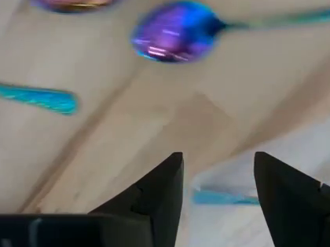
How far does the TCP still need to travel forward to reach the level of the iridescent spoon at 173,38?
Answer: Around 0.087 m
Move the jaws to point at the iridescent spoon at 173,38: how far each way?
Answer: 0.028 m left, 0.046 m up
